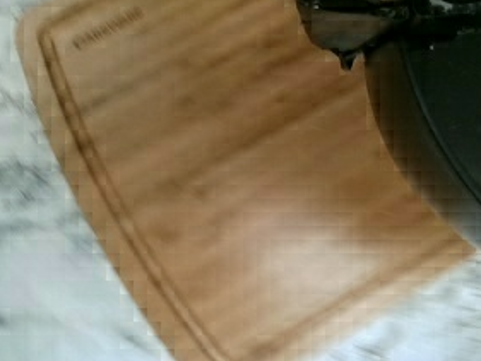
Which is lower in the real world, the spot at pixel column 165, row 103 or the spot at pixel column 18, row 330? The spot at pixel column 18, row 330
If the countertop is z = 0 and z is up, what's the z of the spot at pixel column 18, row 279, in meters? Approx. 0.000m
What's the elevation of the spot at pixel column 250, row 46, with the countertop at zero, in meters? Approx. 0.020m
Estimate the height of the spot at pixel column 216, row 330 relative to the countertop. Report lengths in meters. Approx. 0.017m
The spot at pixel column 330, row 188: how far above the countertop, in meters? Approx. 0.019m
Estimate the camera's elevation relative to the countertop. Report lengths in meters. Approx. 0.358m
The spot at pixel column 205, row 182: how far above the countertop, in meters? Approx. 0.020m
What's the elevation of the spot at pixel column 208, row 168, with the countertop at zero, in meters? Approx. 0.020m
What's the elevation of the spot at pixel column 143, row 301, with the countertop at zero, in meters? Approx. 0.017m
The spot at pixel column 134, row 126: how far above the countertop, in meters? Approx. 0.020m
